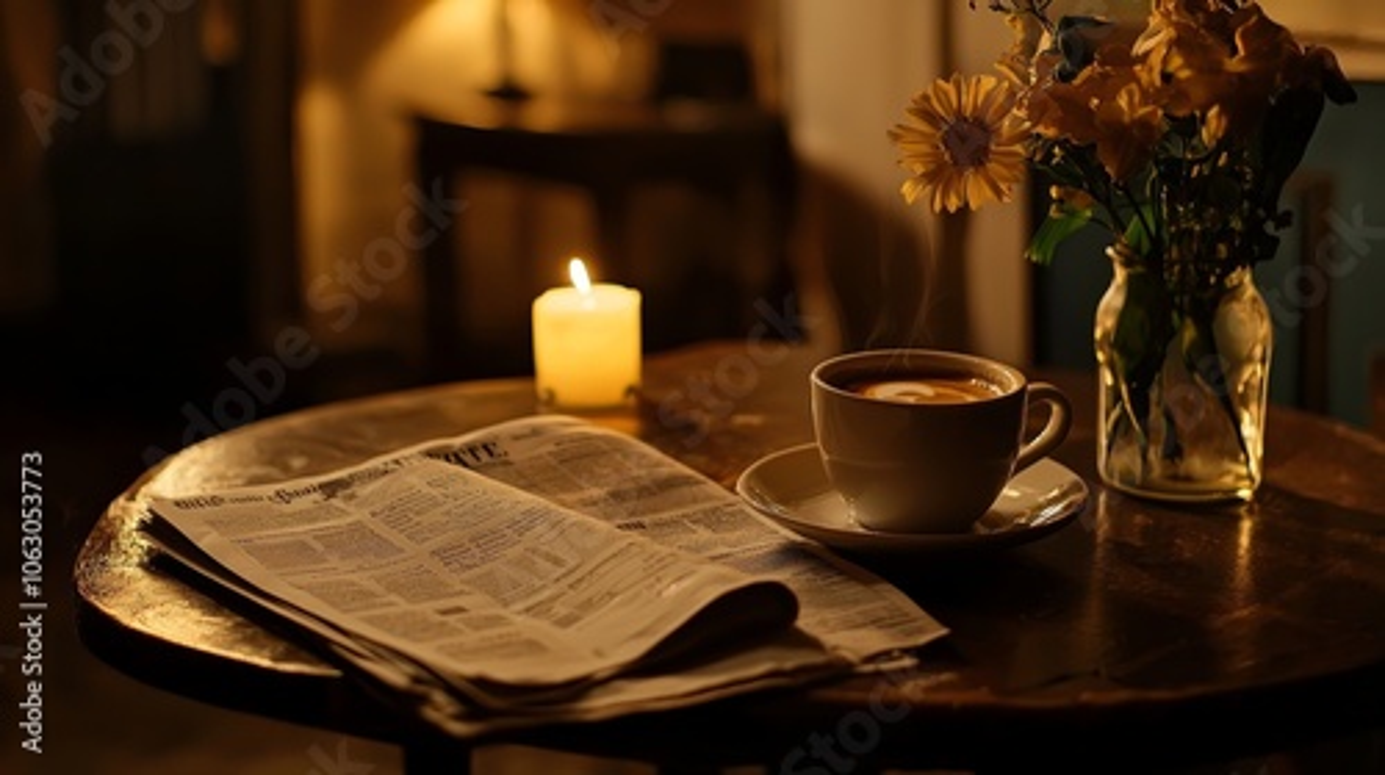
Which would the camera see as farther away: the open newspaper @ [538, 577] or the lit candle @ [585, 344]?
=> the lit candle
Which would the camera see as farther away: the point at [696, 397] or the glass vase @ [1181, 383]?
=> the point at [696, 397]
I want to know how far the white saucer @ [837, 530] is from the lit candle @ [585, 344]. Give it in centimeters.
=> around 34.4 centimeters
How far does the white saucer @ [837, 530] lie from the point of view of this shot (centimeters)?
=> around 133.1 centimeters
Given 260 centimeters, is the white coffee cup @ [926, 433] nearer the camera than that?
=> yes
